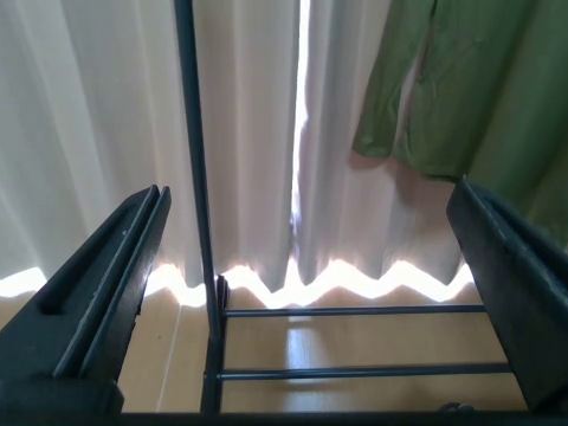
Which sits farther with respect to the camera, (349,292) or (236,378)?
(349,292)

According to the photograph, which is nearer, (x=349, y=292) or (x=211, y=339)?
(x=211, y=339)

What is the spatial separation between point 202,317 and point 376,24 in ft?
2.419

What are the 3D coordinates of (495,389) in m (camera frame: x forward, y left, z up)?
(0.812, -0.440, -0.369)

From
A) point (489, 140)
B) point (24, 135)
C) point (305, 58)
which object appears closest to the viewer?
point (489, 140)

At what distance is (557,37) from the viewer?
481 mm

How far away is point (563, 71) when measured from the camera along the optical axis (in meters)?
0.493

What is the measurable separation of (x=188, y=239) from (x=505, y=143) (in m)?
0.682

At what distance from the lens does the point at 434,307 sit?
0.969m

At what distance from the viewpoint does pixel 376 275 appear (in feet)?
3.334

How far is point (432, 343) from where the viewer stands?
897 millimetres

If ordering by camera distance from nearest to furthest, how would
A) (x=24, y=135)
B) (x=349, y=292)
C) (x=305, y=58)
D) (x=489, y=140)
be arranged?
(x=489, y=140)
(x=305, y=58)
(x=24, y=135)
(x=349, y=292)

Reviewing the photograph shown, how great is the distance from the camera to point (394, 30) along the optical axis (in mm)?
642

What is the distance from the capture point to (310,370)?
2.716ft

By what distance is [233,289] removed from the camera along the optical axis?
103.3cm

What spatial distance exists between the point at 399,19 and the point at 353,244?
529 mm

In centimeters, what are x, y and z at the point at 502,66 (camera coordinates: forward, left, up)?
(54.4, -30.5, 20.5)

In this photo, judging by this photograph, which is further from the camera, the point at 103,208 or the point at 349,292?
the point at 349,292

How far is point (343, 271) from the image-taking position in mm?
1037

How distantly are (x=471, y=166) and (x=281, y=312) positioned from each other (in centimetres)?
55.2

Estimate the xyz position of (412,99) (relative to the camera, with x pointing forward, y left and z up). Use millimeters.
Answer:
(679, -223, 198)

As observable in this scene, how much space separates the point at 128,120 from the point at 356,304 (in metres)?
0.680

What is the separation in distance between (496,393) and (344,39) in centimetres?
76.7
